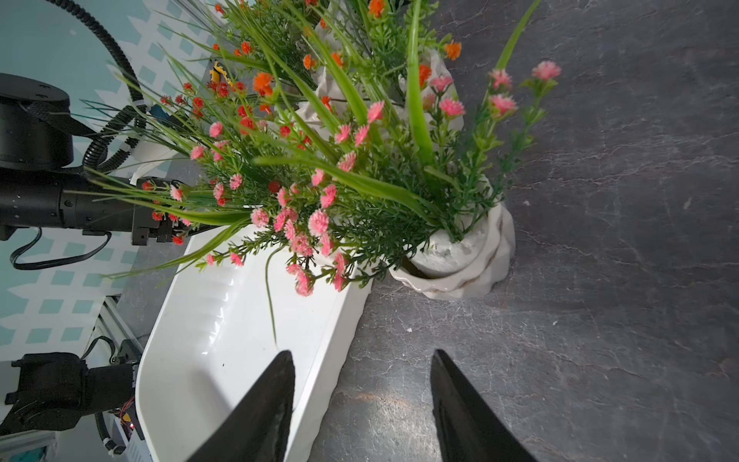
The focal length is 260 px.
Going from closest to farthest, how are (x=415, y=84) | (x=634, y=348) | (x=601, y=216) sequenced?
(x=415, y=84) < (x=634, y=348) < (x=601, y=216)

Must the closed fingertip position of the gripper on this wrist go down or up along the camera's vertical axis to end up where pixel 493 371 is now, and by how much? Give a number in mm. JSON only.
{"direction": "down", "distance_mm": 53}

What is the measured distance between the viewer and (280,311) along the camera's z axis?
0.320 metres

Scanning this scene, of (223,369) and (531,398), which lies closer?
(531,398)

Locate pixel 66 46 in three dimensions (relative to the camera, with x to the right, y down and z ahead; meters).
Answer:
(-0.628, -0.350, 0.543)

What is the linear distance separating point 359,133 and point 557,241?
17.6 centimetres

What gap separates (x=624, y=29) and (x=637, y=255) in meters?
0.169

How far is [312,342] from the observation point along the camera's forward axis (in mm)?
285

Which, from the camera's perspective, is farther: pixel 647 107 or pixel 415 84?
pixel 647 107

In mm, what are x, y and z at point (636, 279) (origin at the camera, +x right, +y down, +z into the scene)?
(177, 33, 167)

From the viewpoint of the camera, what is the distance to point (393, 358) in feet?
0.776

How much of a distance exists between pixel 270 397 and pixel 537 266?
201mm

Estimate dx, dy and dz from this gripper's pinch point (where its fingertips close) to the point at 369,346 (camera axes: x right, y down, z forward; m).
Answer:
(0.005, 0.059, 0.156)

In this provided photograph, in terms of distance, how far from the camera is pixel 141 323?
51.6 centimetres

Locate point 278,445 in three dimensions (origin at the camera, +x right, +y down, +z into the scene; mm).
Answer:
(-27, 65, 81)

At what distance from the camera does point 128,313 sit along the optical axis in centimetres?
55.7

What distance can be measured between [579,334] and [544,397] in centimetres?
4.7

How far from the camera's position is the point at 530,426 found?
17.7 centimetres

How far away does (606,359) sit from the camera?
16.6 centimetres

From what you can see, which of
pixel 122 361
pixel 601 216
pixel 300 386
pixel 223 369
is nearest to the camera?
pixel 601 216

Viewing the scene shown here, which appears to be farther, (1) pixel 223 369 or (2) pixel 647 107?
(1) pixel 223 369

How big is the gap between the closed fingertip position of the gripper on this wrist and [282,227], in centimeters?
7.4

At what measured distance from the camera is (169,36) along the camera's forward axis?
0.680 metres

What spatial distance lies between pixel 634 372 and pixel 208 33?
104.9 cm

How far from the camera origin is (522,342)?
0.624ft

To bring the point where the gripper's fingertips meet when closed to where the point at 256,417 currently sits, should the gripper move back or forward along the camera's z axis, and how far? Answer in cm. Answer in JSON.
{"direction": "back", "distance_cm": 2.9}

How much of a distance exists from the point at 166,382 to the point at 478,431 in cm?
41.8
